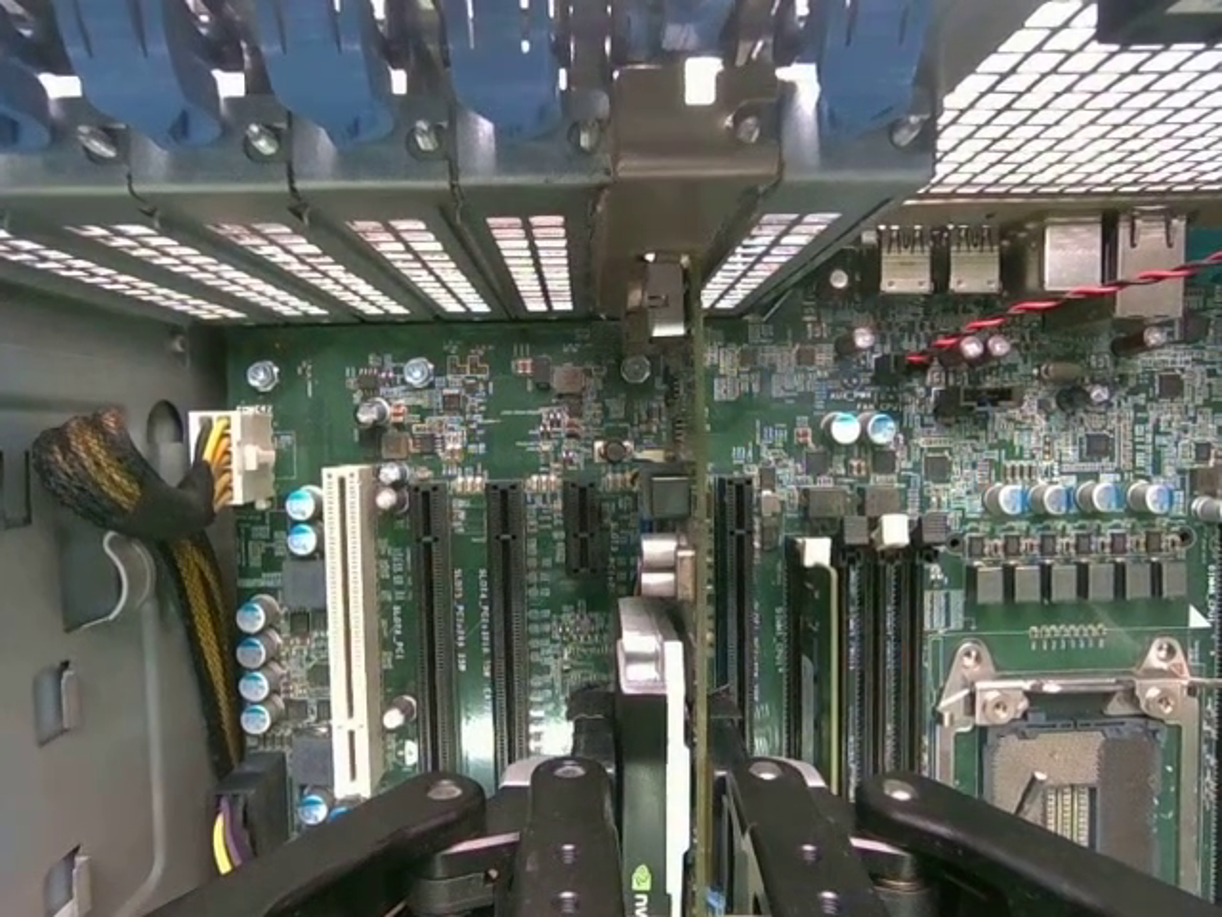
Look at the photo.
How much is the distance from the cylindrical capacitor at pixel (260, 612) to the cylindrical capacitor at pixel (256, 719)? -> 2.8 cm
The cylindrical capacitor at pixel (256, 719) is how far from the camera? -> 19.9 cm
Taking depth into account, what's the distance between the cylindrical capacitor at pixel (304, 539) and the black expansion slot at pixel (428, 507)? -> 3.3 cm
